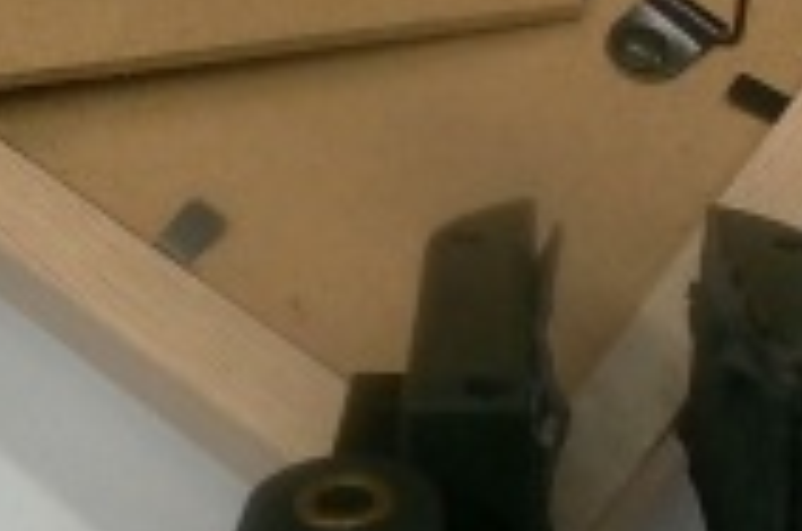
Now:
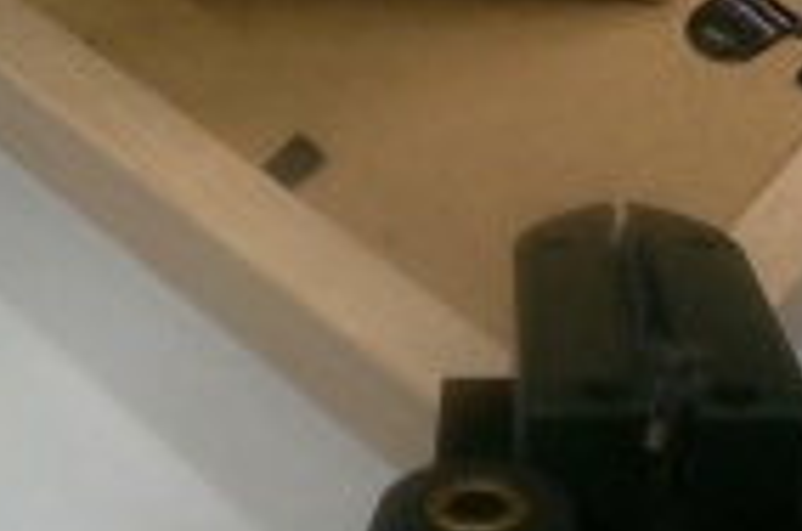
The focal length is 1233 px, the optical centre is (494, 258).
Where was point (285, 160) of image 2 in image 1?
[182, 231]
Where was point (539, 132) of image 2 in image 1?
[453, 177]
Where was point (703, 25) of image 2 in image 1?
[624, 40]
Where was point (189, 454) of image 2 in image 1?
out of view
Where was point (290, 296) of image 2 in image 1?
[194, 389]
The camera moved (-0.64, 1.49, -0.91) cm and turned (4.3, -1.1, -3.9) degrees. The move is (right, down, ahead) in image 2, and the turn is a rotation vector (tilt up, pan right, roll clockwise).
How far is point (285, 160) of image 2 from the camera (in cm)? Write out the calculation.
Same point in image 1: (182, 231)
Lens distortion: small
Corrected for the turn = (182, 231) rotated by (-4.3, 1.1, 3.9) degrees = (206, 303)
Parallax in y = 303 - 160 = 143 px
Pixels from centre = 303 - 258 = 45 px
Depth = (focal length * move down - pixels from centre * move ahead) / parallax = (1233 * 1.49 - 45 * (-0.91)) / 143 = (1837.17 - (-40.95)) / 143 = 1878.12 / 143 = 13.1 cm
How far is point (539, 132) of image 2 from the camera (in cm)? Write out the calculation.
Same point in image 1: (453, 177)
Lens distortion: small
Corrected for the turn = (453, 177) rotated by (-4.3, 1.1, 3.9) degrees = (479, 268)
Parallax in y = 268 - 132 = 136 px
Pixels from centre = 268 - 258 = 10 px
Depth = (focal length * move down - pixels from centre * move ahead) / parallax = (1233 * 1.49 - 10 * (-0.91)) / 136 = (1837.17 - (-9.1)) / 136 = 1846.27 / 136 = 13.6 cm
